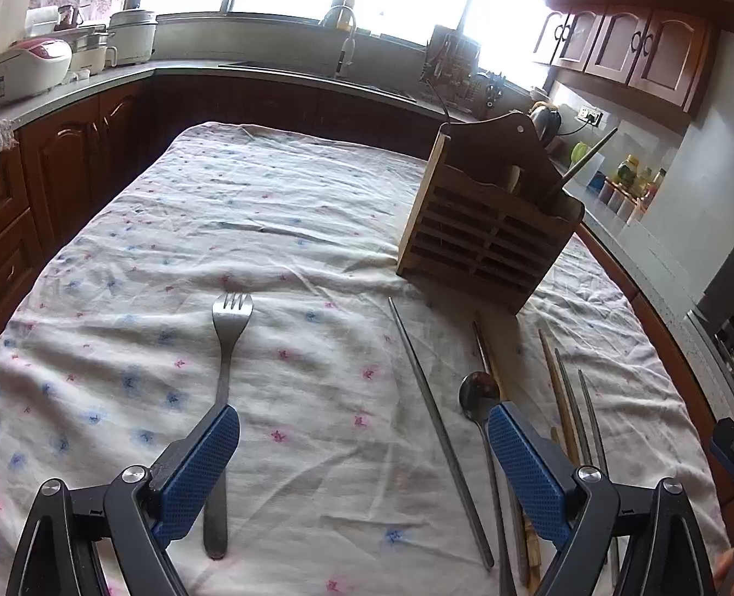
| lens-to-curved sink tap at <348, 49> distance | 128.1cm. |
| the point at <201, 112> observed depth | 106.9cm. |
| straight-line distance the point at <201, 112> to the curved sink tap at <348, 49> | 74.6cm. |
| range the point at <178, 471> to the point at <623, 355> | 48.1cm. |
| sensor-to-point at <623, 355> distance | 34.7cm. |
| distance from camera to the point at <178, 471> | 6.7cm. |
| depth to the point at <501, 60> | 150.9cm. |
| front-most of the point at <265, 536>, the point at <129, 362> | The point at <265, 536>. |
